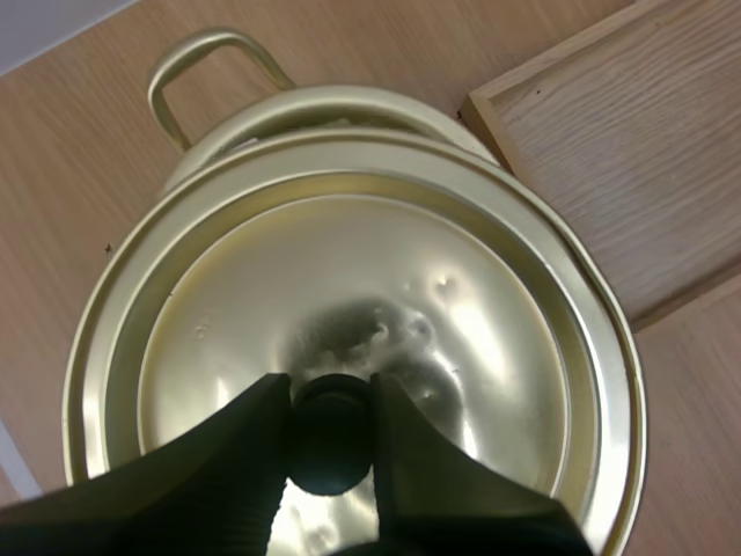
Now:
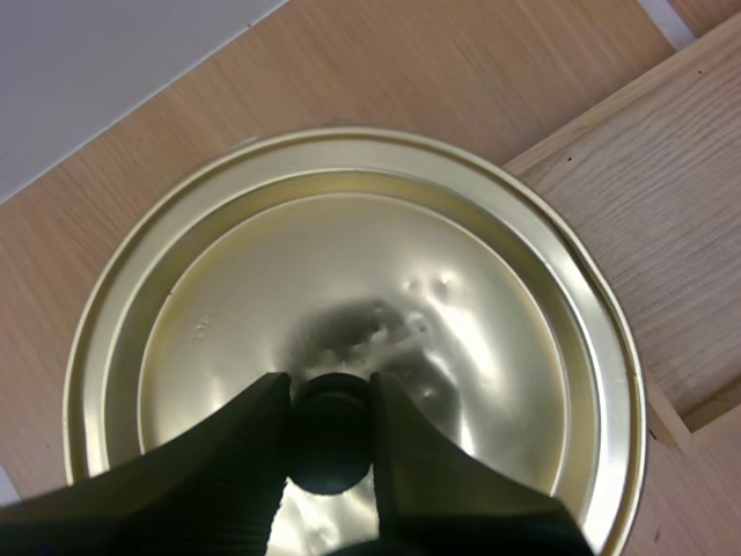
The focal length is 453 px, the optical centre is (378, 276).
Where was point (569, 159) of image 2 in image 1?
[537, 92]
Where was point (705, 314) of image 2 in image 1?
[645, 241]
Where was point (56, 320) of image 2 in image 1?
[31, 211]
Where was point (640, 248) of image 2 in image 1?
[594, 178]
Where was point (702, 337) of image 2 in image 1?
[640, 261]
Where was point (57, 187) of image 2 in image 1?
[38, 78]
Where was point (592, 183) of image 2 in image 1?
[555, 116]
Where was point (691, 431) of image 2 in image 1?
hidden
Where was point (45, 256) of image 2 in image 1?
[23, 147]
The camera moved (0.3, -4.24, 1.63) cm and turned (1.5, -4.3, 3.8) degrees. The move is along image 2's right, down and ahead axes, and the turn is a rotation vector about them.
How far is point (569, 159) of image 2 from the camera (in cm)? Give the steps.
In image 1: (537, 92)
Lens distortion: small
Without the rotation = (537, 92) rotated by (-1.5, 4.3, -3.8) degrees = (562, 89)
Parallax in y = 89 − 159 = -70 px
Pixels from centre = 89 − 276 = -187 px
Depth = (focal length × move down − pixels from centre × move ahead) ÷ parallax = (453 × (-4.24) − (-187) × 1.63) ÷ (-70) = (-1920.72 − (-304.81)) ÷ (-70) = -1615.91 ÷ (-70) = 23.1 cm
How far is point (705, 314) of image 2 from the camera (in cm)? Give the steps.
In image 1: (645, 241)
Lens distortion: small
Without the rotation = (645, 241) rotated by (-1.5, 4.3, -3.8) degrees = (690, 232)
Parallax in y = 232 − 314 = -82 px
Pixels from centre = 232 − 276 = -44 px
Depth = (focal length × move down − pixels from centre × move ahead) ÷ parallax = (453 × (-4.24) − (-44) × 1.63) ÷ (-82) = (-1920.72 − (-71.72)) ÷ (-82) = -1849 ÷ (-82) = 22.5 cm
